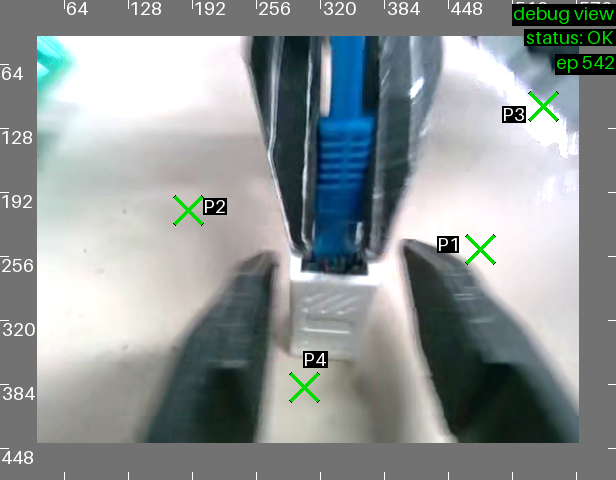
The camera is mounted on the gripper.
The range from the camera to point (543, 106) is 7 in.
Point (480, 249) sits 5 in from the camera.
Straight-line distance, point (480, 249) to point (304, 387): 3 in.
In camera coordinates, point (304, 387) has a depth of 3 in.
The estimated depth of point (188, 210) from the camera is 5 in.
